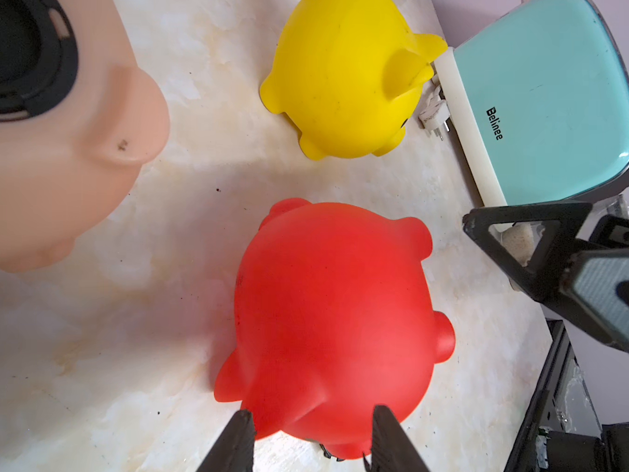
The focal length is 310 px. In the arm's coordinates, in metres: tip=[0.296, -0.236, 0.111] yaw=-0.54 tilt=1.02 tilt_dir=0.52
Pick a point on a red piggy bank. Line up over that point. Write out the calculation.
Red piggy bank: pixel (344, 337)
Going straight down, the gripper lands at: (192, 406)
Error right in the picture ≈ 0.024 m
Error up in the picture ≈ 0.027 m
Picture right, in the arm's axes = (cos(yaw), sin(yaw)) = (cos(-0.54), sin(-0.54)) = (0.858, -0.514)
Picture up, in the arm's axes = (-sin(yaw), cos(yaw)) = (0.514, 0.858)
Move = error right * picture right + error up * picture up = 0.024 * (0.858, -0.514) + 0.027 * (0.514, 0.858) = (0.034, 0.011) m
Target = tip + move = (0.296, -0.236) + (0.034, 0.011) = (0.330, -0.225) m
Length of the move = sqrt(0.034^2 + 0.011^2) = 0.036 m
Already lined up (within 0.02 m)? 0.036 >= 0.02, so no
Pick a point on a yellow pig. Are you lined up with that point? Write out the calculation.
Yellow pig: pixel (350, 71)
Going straight down, the gripper lands at: (192, 406)
Error right in the picture ≈ 0.048 m
Error up in the picture ≈ 0.185 m
Picture right, in the arm's axes = (cos(yaw), sin(yaw)) = (cos(-0.54), sin(-0.54)) = (0.858, -0.514)
Picture up, in the arm's axes = (-sin(yaw), cos(yaw)) = (0.514, 0.858)
Move = error right * picture right + error up * picture up = 0.048 * (0.858, -0.514) + 0.185 * (0.514, 0.858) = (0.136, 0.134) m
Target = tip + move = (0.296, -0.236) + (0.136, 0.134) = (0.432, -0.102) m
Length of the move = sqrt(0.136^2 + 0.134^2) = 0.191 m
Lined up (within 0.02 m)? 0.191 >= 0.02, so no
